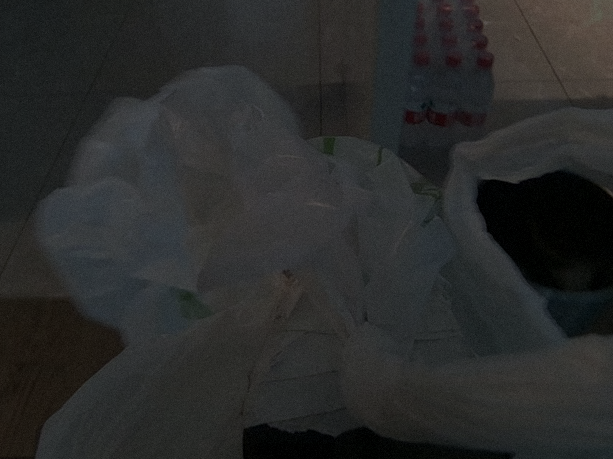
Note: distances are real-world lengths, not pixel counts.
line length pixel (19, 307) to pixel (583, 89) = 137 centimetres
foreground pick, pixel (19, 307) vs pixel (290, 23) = pixel (19, 307)
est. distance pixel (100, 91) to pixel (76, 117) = 11 centimetres
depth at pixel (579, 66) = 128 centimetres
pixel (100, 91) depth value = 127 centimetres
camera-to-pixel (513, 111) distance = 117 centimetres
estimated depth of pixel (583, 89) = 121 centimetres
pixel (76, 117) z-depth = 121 centimetres
